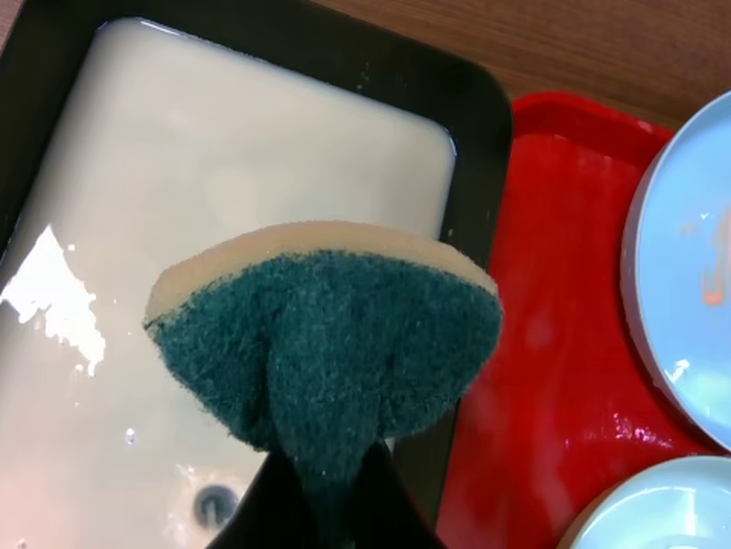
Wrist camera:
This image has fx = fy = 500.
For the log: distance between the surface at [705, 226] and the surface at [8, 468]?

Roughly 330 mm in a straight line.

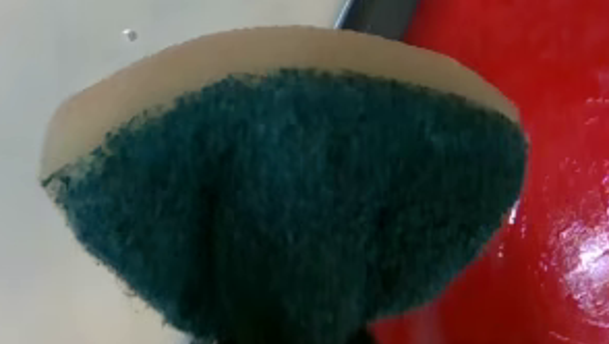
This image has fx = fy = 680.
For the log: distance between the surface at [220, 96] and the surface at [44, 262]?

Roughly 178 mm in a straight line.

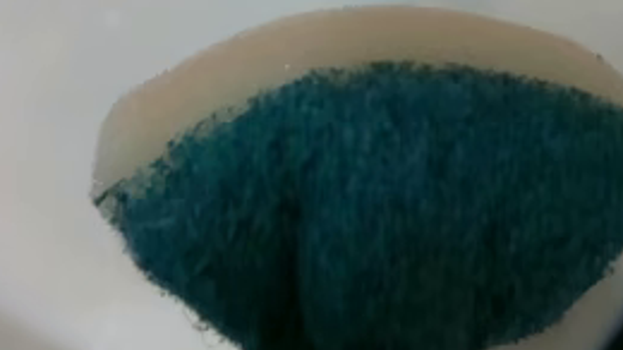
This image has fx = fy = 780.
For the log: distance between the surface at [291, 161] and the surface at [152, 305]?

Roughly 90 mm in a straight line.

